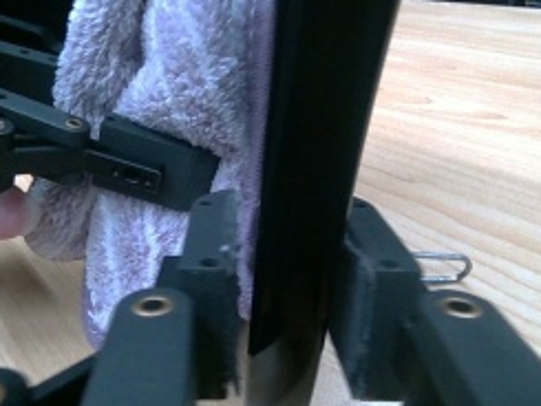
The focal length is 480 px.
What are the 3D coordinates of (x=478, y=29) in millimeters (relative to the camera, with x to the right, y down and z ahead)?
(188, -158, 453)

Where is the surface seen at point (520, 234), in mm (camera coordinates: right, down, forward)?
(109, 14, 218)

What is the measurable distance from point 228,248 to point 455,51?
15.51 inches

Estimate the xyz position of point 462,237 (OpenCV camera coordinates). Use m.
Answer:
(0.086, 0.015, 0.221)

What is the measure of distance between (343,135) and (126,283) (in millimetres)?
112

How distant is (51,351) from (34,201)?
7.1 cm

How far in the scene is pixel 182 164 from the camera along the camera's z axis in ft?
0.481

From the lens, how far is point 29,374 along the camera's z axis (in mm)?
180

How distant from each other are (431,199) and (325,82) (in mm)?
196

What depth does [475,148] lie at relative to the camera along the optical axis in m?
0.283

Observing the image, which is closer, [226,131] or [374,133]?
[226,131]

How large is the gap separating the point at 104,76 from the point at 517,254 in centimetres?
17.7

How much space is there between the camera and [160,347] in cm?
6.2

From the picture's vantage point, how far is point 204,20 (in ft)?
0.404

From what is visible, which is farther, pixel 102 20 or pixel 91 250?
pixel 91 250

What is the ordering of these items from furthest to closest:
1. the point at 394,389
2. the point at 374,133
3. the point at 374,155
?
the point at 374,133, the point at 374,155, the point at 394,389

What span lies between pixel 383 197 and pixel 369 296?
182 mm

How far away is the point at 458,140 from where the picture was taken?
0.961 feet

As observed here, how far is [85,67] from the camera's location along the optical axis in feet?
0.456

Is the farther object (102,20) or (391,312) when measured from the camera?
(102,20)

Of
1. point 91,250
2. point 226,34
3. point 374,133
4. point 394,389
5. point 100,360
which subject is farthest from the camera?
point 374,133

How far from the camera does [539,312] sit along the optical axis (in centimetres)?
18.2

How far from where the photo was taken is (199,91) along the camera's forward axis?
0.424ft
